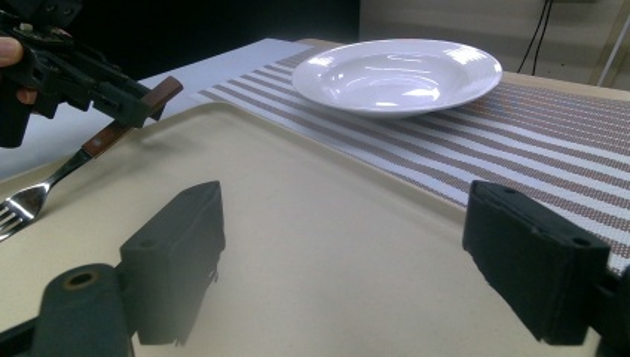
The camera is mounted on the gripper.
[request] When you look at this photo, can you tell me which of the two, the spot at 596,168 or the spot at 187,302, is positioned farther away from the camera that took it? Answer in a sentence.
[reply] In this photo, of the spot at 596,168 and the spot at 187,302, the more distant one is the spot at 596,168.
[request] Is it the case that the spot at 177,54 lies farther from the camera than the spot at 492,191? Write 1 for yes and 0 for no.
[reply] 1
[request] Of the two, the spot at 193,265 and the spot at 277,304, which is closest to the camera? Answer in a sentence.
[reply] Comparing the spot at 193,265 with the spot at 277,304, the nearer to the camera is the spot at 193,265.
